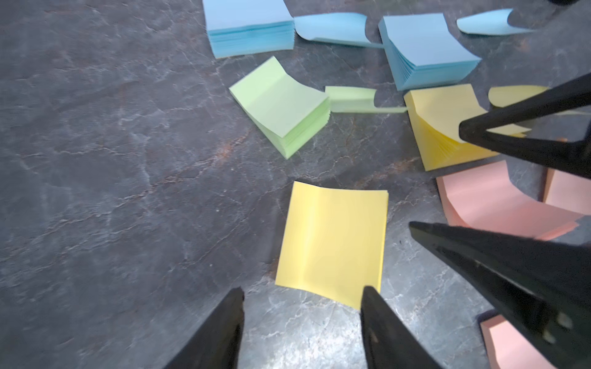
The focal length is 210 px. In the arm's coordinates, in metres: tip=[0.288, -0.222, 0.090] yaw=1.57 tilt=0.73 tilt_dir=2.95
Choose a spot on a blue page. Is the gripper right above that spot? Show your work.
Blue page: at (333, 27)
Spot straight below the gripper: (284, 274)
Gap right in the picture ≈ 0.049 m
Gap up in the picture ≈ 0.224 m
Picture right, in the arm's axes = (cos(yaw), sin(yaw)) = (cos(1.57), sin(1.57)) = (0.001, 1.000)
Picture up, in the arm's axes = (-sin(yaw), cos(yaw)) = (-1.000, 0.001)
Move = gap right * picture right + gap up * picture up = 0.049 * (0.001, 1.000) + 0.224 * (-1.000, 0.001) = (-0.224, 0.049) m
New position = tip + move = (0.288, -0.222) + (-0.224, 0.049) = (0.064, -0.173) m
Length of the move = sqrt((-0.224)^2 + 0.049^2) = 0.229 m
Lined up (within 0.02 m)? 0.229 >= 0.02, so no
